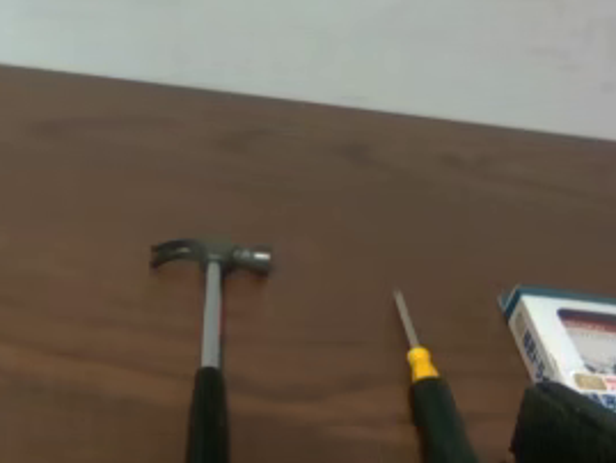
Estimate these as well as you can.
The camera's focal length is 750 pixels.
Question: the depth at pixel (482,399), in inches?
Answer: 14.7 in.

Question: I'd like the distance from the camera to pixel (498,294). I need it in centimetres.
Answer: 44.7 cm.

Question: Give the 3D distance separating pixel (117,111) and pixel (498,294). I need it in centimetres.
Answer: 29.6 cm.

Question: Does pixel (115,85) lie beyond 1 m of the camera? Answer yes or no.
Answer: No.

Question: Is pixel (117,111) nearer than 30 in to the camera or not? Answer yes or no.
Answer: Yes.

